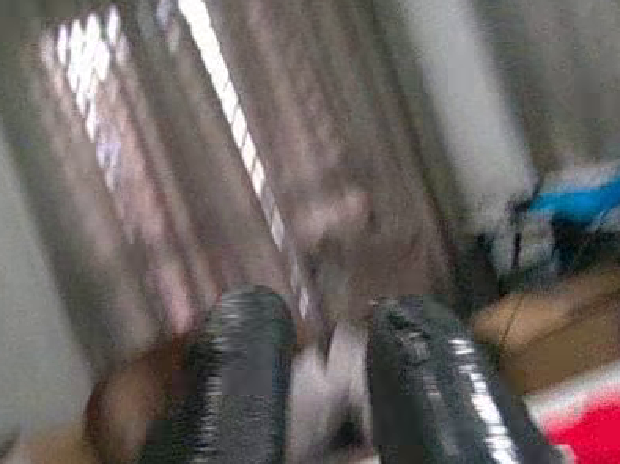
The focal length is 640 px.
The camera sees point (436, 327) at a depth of 8 cm.
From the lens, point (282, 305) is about 9 cm away.
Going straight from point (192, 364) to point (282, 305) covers 2 cm.
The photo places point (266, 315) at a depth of 8 cm.
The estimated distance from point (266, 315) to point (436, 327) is 2 cm.
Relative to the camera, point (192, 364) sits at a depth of 7 cm.
